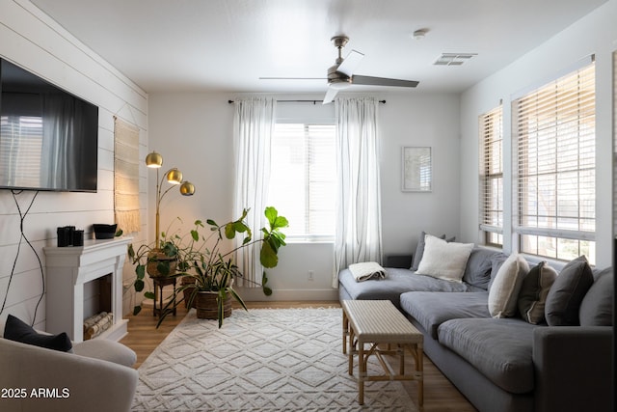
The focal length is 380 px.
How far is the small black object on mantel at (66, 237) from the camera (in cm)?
287.1
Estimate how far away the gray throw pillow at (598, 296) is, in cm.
217.4
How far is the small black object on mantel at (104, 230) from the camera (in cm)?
341.6
